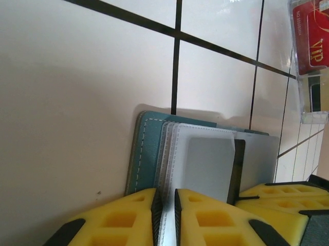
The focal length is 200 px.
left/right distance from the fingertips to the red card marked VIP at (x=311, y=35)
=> 15.9 cm right.
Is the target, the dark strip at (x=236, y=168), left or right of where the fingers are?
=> Right.
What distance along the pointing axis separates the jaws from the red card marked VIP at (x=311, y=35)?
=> 17.2 cm.
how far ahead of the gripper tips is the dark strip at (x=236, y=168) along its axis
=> 3.9 cm.
